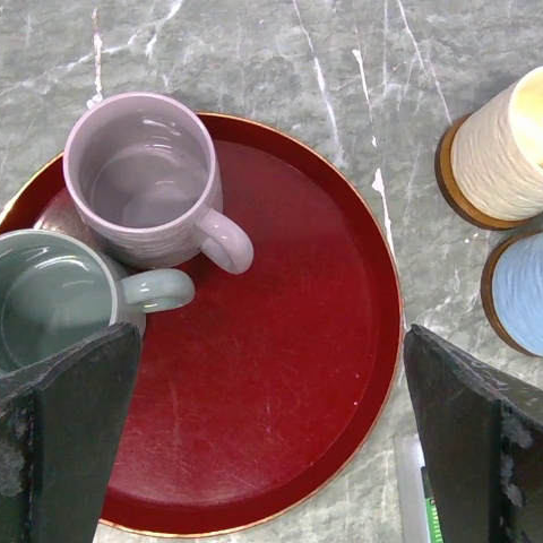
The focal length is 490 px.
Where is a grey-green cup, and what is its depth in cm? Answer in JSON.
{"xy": [39, 291], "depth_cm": 34.1}
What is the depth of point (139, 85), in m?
0.395
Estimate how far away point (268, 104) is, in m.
0.412
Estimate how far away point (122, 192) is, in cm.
36.8
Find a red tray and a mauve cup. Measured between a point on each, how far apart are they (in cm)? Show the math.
Red tray: pixel (268, 361), depth: about 37.2 cm
Mauve cup: pixel (141, 175), depth: about 37.2 cm
Gap in the image plane: about 17.1 cm
Depth gap = 37.2 - 37.2 = 0.0 cm
Distance = sqrt(gap in the image plane^2 + depth gap^2) = sqrt(17.1^2 + 0.0^2) = 17.1 cm
